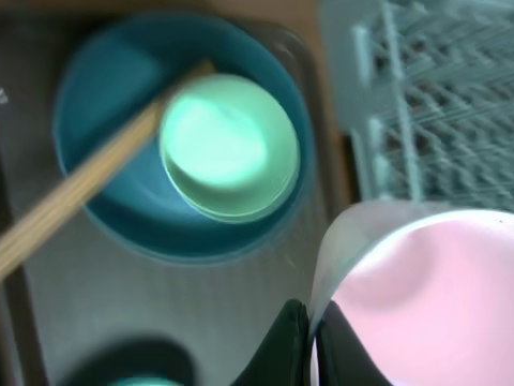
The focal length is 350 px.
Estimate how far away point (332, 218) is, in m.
0.398
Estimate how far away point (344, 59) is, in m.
0.378
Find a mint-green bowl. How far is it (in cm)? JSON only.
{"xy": [229, 145], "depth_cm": 32.6}
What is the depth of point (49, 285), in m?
0.265
